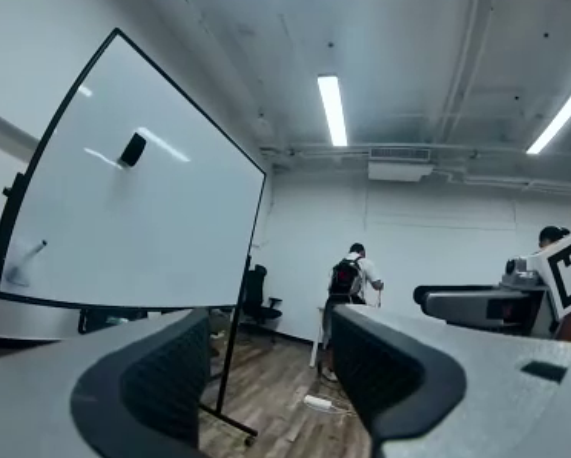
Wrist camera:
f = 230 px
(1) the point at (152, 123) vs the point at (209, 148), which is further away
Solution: the point at (209, 148)
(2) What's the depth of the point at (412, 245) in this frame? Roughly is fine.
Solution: 3707 mm
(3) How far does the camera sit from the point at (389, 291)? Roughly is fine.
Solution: 3680 mm
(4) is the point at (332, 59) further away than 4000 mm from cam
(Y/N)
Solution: N
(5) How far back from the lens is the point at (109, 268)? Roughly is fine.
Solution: 681 mm
